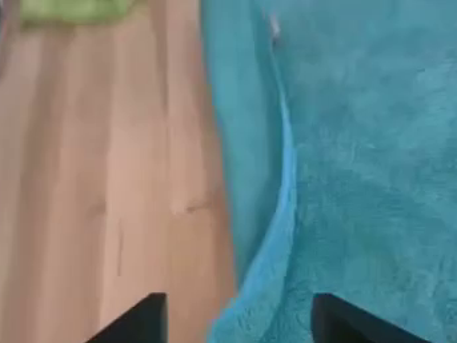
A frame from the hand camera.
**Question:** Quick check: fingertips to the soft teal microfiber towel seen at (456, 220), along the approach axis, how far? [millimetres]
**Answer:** Roughly 107 mm ahead of the tips.

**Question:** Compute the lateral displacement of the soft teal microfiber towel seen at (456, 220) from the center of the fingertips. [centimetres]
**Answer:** Probably 11.1 cm to the right.

